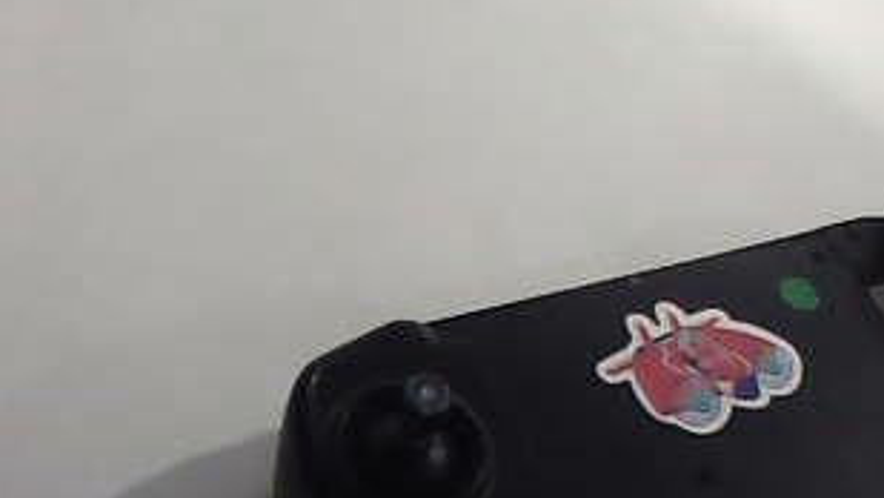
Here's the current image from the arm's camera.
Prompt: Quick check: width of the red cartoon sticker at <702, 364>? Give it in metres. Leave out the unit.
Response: 0.036

